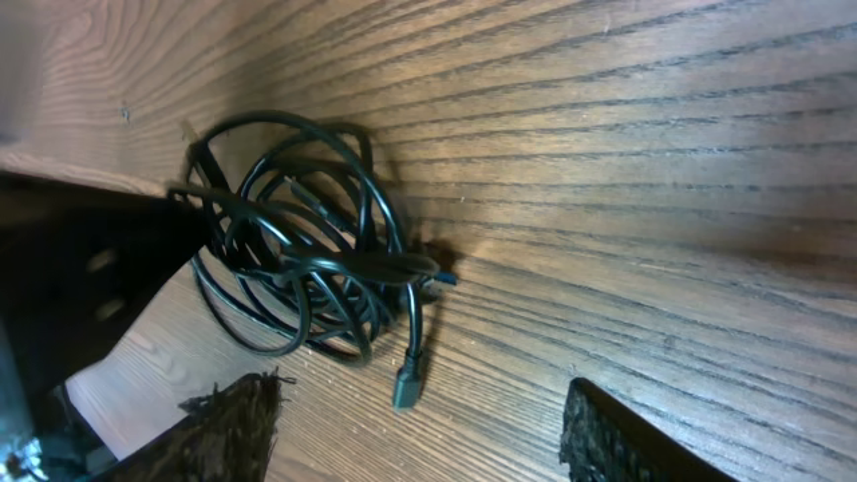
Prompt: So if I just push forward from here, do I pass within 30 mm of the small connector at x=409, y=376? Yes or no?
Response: no

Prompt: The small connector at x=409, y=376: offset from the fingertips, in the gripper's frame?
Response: left 7 mm, down 59 mm, forward 72 mm

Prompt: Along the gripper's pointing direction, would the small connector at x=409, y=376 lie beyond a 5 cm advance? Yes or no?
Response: yes

